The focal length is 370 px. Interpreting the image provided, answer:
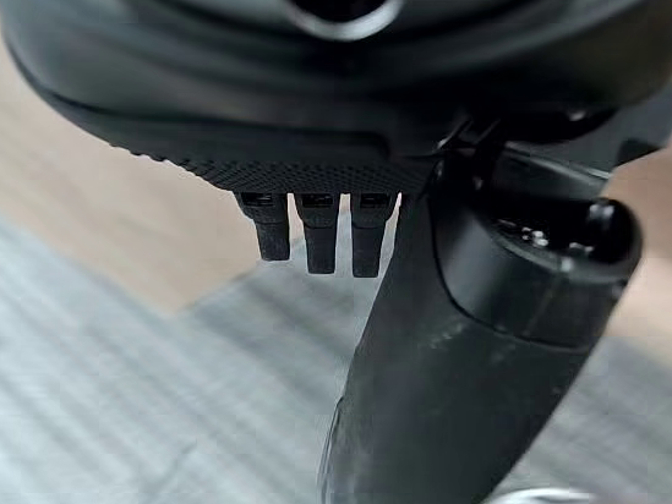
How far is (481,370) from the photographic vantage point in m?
0.07

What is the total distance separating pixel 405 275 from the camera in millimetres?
76

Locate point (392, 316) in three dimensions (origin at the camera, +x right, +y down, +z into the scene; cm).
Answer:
(1.3, 1.4, 8.2)

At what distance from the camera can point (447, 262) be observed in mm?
65

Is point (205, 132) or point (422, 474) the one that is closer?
point (205, 132)

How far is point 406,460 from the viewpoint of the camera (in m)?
0.09

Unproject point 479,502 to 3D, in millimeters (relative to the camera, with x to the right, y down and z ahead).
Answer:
(38, 67, 97)

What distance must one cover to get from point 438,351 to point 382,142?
41 millimetres

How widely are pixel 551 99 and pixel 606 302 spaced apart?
34 millimetres

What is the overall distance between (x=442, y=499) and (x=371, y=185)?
0.08 m

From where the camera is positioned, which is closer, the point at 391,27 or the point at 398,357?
the point at 391,27

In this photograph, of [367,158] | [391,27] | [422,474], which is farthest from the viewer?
[422,474]

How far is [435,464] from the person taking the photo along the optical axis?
0.289 ft

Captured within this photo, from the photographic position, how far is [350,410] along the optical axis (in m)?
0.10

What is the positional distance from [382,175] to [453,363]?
0.04 meters

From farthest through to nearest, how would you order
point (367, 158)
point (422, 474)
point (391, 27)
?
point (422, 474), point (367, 158), point (391, 27)

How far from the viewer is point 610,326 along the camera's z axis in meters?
0.39

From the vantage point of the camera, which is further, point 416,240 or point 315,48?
point 416,240

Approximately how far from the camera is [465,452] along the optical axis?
0.269 feet

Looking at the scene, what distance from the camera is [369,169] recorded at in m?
0.07

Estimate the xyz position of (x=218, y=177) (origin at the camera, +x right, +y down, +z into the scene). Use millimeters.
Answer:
(-25, -16, 82)

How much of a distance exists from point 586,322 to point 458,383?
26 millimetres

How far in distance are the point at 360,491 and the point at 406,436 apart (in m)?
0.04
